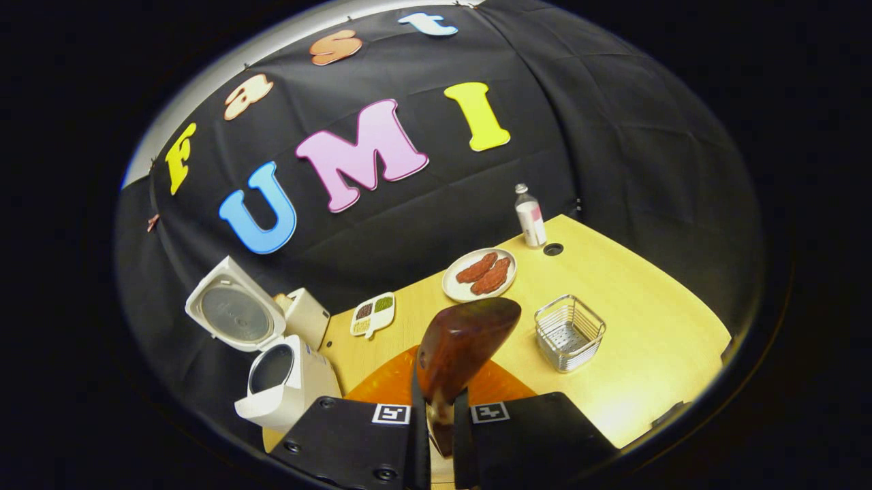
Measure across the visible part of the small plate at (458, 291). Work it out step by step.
Physical size ≈ 20.9 cm
Opposite edges: (442, 281), (516, 267)
Apparent size = sqrt((516 - 442)^2 + (281 - 267)^2) = 75 px
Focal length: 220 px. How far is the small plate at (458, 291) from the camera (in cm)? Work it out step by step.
Distance = focal length * physical size / apparent size = 220 * 20.9 / 75 = 61.3 cm
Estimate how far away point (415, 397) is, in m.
0.08
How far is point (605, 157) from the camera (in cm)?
58.2
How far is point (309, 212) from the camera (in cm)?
62.1
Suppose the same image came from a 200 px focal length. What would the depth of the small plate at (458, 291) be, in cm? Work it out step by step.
Distance = focal length * physical size / apparent size = 200 * 20.9 / 75 = 55.7 cm
